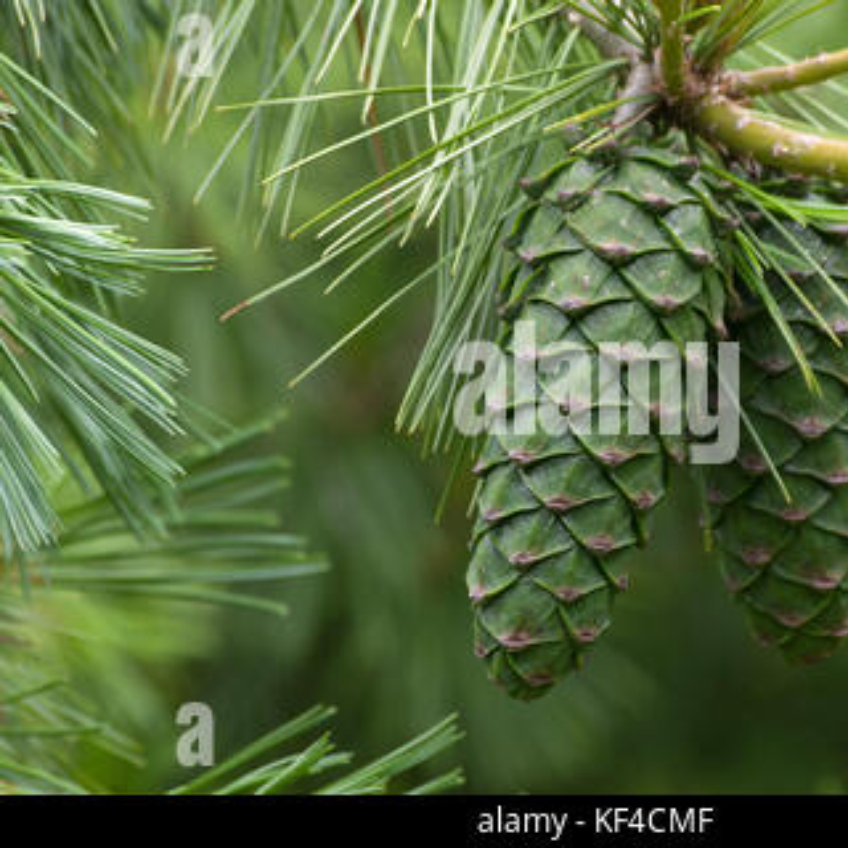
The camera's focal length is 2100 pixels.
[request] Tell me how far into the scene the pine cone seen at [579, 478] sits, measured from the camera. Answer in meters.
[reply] About 0.401 meters
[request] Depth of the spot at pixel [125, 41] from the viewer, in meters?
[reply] About 0.497 meters
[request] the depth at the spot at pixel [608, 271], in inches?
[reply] About 16.0 inches
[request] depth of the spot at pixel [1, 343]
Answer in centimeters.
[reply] About 42.0 centimeters
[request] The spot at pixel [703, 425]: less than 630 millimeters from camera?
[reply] Yes
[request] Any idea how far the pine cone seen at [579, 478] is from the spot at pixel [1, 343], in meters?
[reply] About 0.120 meters
